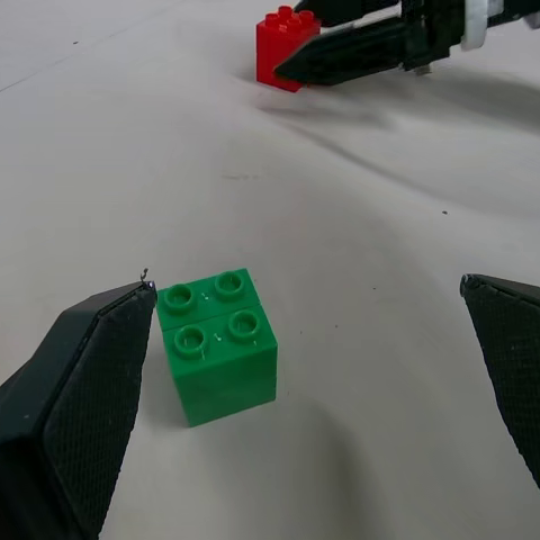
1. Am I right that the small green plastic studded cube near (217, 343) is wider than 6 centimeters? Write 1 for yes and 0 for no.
0
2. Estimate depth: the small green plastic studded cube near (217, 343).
13.1 centimeters
